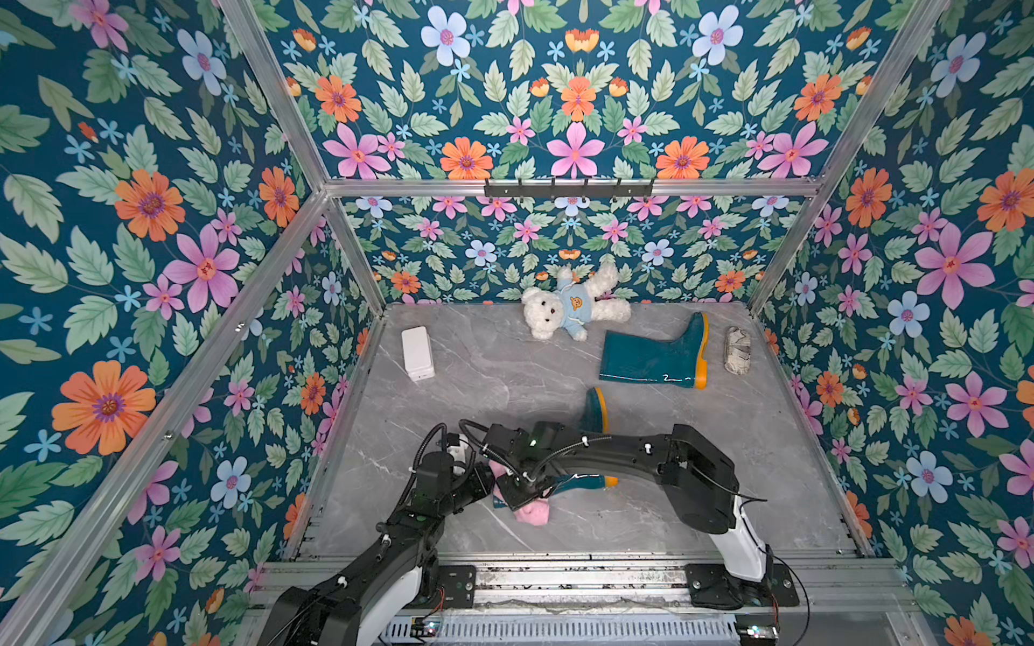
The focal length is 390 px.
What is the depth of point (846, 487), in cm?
91.1
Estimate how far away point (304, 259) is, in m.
0.915
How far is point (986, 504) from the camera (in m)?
0.619
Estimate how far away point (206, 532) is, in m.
0.656
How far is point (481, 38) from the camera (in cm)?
72.8
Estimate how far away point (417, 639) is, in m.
0.712
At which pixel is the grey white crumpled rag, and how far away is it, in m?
(737, 356), 1.065 m
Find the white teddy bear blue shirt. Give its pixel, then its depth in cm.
(574, 303), 111.5 cm
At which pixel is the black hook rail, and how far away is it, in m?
(608, 188), 0.943 m
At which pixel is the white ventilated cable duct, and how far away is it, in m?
(594, 630), 0.712 m
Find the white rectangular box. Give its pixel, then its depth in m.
(416, 355), 1.054 m
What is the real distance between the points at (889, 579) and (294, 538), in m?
1.236
